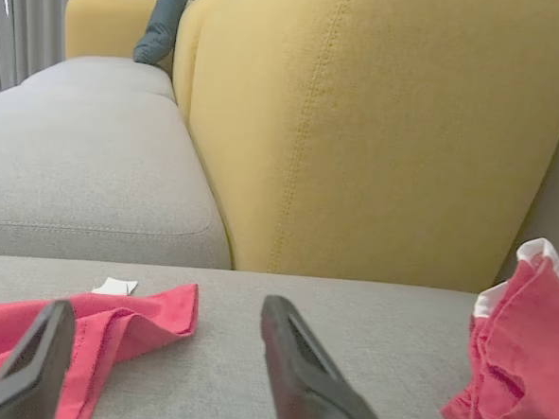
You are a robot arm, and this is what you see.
Looking through the camera, the hem at (86, 390) is about 21cm away.
Looking through the camera, point (410, 417) is about 28cm away.
Looking through the camera, point (348, 408) is about 8cm away.
Looking through the camera, point (138, 59) is about 224cm away.
Looking through the camera, point (94, 132) is about 84cm away.
